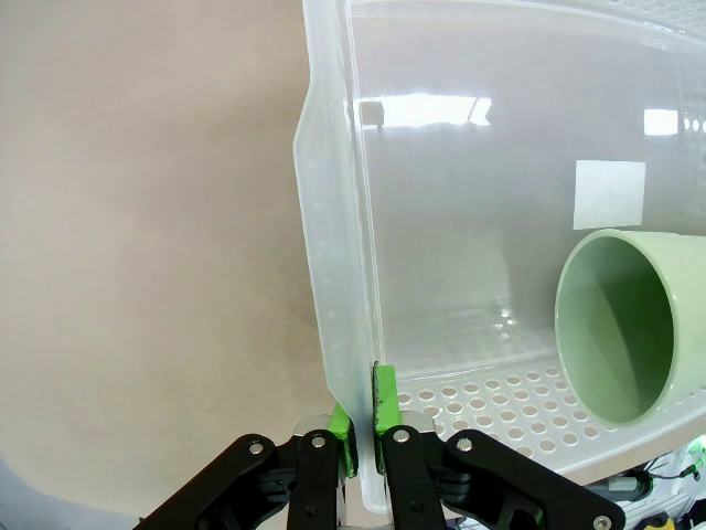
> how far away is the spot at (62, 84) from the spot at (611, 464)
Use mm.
464 millimeters.
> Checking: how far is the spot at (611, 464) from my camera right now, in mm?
251 millimeters.
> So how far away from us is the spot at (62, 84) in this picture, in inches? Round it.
6 inches.
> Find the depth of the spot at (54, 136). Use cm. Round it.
17 centimeters.
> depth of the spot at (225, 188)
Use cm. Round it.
19 centimeters.
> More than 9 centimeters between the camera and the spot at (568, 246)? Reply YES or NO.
YES.
